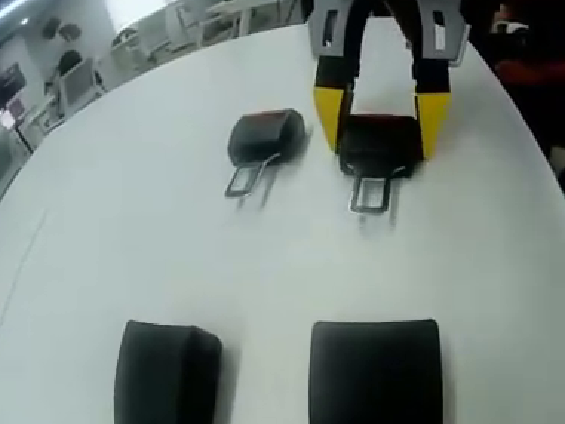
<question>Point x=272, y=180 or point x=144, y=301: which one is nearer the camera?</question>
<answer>I'd say point x=144, y=301.</answer>
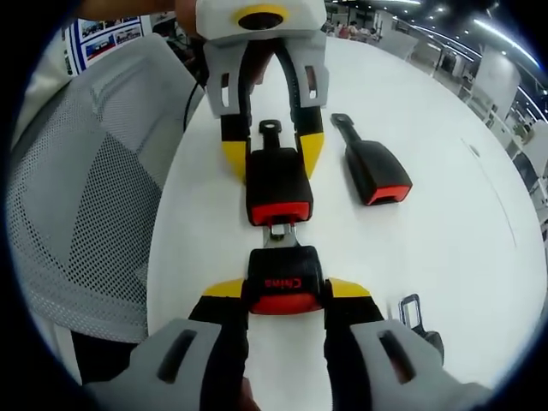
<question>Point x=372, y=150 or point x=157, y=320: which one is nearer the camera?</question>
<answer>I'd say point x=157, y=320.</answer>
